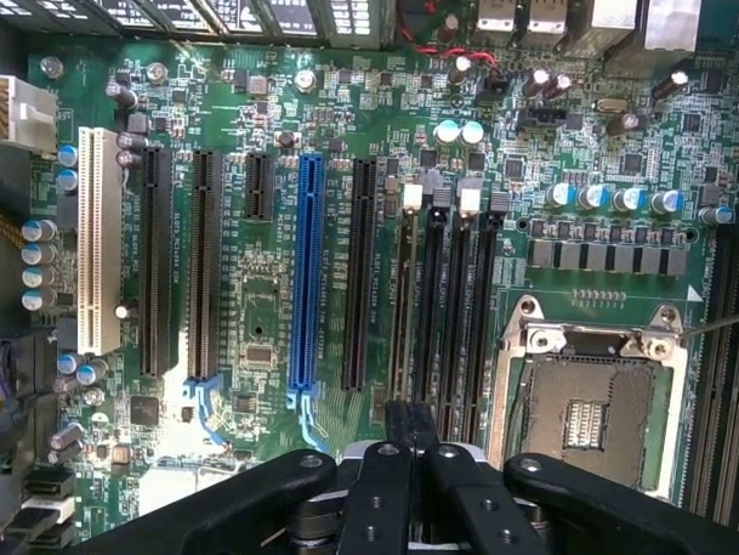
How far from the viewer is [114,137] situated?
177 millimetres

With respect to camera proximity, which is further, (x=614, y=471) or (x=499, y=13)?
(x=614, y=471)

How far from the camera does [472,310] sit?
18.9cm

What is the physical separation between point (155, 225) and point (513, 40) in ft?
0.50

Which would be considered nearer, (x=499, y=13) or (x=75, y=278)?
(x=499, y=13)

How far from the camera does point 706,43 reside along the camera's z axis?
17.9 centimetres

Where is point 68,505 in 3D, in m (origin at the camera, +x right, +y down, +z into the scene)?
(-0.126, 0.096, 0.196)

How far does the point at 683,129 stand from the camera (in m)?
0.18

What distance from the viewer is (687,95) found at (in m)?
0.18

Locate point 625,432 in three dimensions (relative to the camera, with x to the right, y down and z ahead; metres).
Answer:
(0.104, 0.063, 0.193)

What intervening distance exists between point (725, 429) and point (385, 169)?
0.568 ft

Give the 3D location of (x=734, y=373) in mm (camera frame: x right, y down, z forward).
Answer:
(146, 38, 189)

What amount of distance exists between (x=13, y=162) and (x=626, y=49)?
0.752 ft

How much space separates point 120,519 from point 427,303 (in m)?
0.16

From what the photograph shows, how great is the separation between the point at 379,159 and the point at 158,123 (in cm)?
8.7

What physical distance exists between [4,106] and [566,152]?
0.661 ft

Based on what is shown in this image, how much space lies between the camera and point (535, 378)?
0.626 ft

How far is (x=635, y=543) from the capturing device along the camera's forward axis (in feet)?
0.27

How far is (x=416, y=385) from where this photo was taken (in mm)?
191

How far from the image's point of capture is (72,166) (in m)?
0.18
